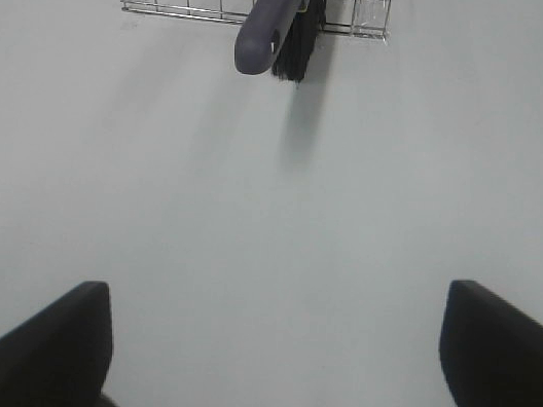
Looking through the camera, the brush at (279,8) is about 36.2 cm away.
Looking through the camera, the surface at (341,65) is about 53.4 cm away.
Looking through the camera, the surface at (46,82) is about 49.8 cm away.
Looking through the camera, the surface at (502,253) is about 39.9 cm away.
Looking through the camera, the surface at (523,392) is about 8.9 cm away.
Looking through the camera, the surface at (186,280) is about 37.6 cm away.
A straight line from the brush at (279,8) to the surface at (20,372) would be 32.9 cm long.
